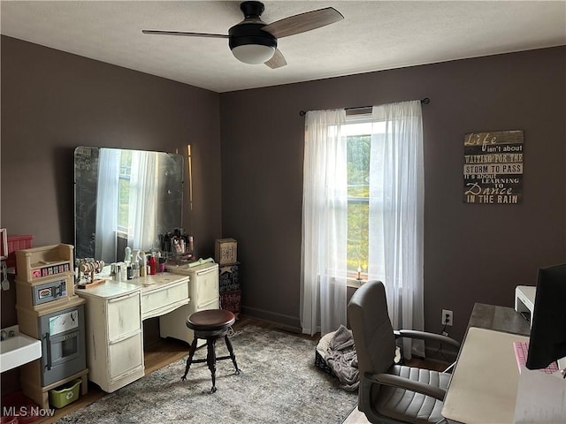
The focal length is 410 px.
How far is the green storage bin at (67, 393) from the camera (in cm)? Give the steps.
Edges: (49, 402), (80, 388)
Real span ≈ 23.3 cm
Span in pixels = sqrt((80 - 49)^2 + (402 - 388)^2) = 34 px
Distance from the camera = focal length * real span / span in pixels = 410 * 23.3 / 34 = 281.0 cm
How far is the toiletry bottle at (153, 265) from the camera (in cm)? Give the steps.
Edges: (152, 254), (153, 275)
Real span ≈ 17.9 cm
Span in pixels = sqrt((153 - 152)^2 + (275 - 254)^2) = 21 px
Distance from the camera = focal length * real span / span in pixels = 410 * 17.9 / 21 = 349.5 cm
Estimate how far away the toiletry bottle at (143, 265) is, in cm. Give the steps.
Edges: (142, 251), (143, 277)
Real span ≈ 21.6 cm
Span in pixels = sqrt((143 - 142)^2 + (277 - 251)^2) = 26 px
Distance from the camera = focal length * real span / span in pixels = 410 * 21.6 / 26 = 340.6 cm
